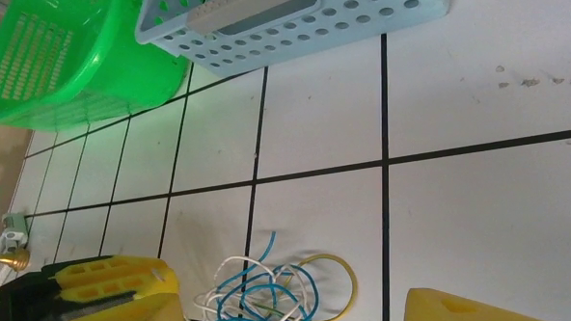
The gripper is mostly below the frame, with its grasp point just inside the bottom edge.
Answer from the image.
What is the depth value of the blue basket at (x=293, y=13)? roughly 229 millimeters
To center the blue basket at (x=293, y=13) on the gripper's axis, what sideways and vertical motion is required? right by 4 millimeters and up by 55 millimeters
